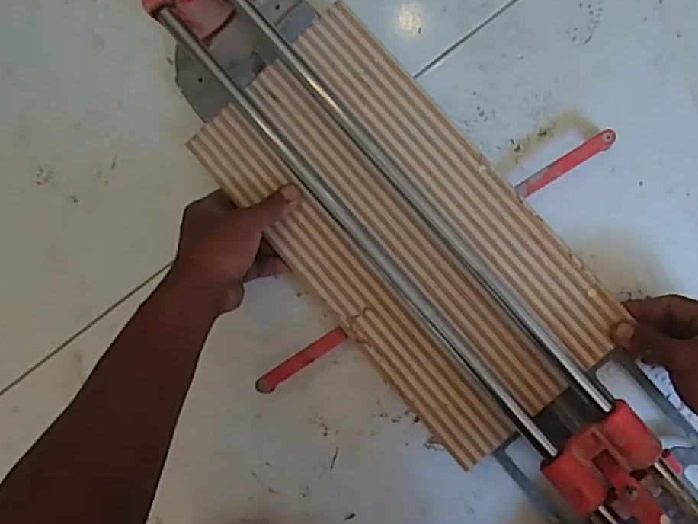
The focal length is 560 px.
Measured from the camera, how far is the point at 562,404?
47.9cm

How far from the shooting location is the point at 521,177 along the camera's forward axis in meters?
0.503

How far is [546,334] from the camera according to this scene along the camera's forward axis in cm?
46.9

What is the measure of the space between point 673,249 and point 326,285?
31.9cm

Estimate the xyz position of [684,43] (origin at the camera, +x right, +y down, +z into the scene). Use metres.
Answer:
(0.309, -0.200, 0.481)

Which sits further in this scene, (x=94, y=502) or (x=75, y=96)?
(x=75, y=96)

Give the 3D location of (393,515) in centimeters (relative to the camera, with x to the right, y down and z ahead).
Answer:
(4.5, 23.8, 52.3)

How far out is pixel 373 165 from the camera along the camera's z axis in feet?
1.695

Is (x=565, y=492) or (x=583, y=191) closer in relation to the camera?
(x=565, y=492)

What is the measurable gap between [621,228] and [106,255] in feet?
1.682

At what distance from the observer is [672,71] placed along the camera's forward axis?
0.482 m

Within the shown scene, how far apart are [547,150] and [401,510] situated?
0.364m

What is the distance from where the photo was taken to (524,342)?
1.557 ft

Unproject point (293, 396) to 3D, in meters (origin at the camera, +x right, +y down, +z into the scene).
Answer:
(-0.049, 0.131, 0.551)

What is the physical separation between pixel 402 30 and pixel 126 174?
0.315m

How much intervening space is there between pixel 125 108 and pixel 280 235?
22.3cm

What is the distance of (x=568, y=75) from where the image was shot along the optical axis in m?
0.505

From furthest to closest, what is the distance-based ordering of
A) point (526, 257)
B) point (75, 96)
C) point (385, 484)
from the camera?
point (75, 96) > point (385, 484) > point (526, 257)

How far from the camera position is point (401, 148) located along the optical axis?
1.668 ft

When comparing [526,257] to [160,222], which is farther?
[160,222]

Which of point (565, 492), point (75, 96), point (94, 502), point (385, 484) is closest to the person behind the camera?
point (94, 502)

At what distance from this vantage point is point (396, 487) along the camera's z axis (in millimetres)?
525

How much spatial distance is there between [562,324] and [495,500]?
0.178 metres
